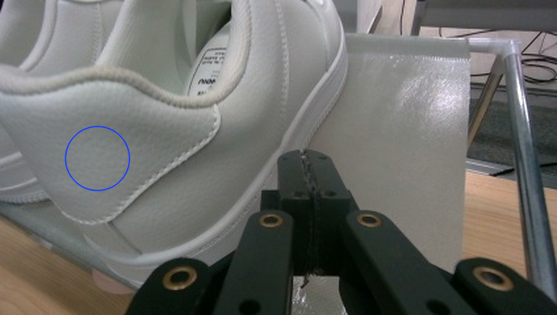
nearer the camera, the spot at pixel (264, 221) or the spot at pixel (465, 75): the spot at pixel (264, 221)
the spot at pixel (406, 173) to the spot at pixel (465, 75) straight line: 0.104 m
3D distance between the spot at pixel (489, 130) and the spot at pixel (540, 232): 1.489 m
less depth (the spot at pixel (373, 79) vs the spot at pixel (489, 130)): the spot at pixel (373, 79)
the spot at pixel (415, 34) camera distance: 1.437 m
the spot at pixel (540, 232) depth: 0.127 m
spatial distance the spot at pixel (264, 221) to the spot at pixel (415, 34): 1.661 m
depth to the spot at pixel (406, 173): 0.168 m
